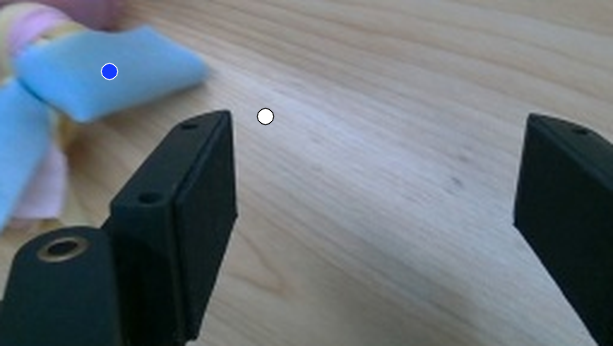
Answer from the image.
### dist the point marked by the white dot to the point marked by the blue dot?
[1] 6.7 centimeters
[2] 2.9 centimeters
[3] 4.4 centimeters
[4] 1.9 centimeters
3

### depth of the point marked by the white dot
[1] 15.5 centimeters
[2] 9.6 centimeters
1

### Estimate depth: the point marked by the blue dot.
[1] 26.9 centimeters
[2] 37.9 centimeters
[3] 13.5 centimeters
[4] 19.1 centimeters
3

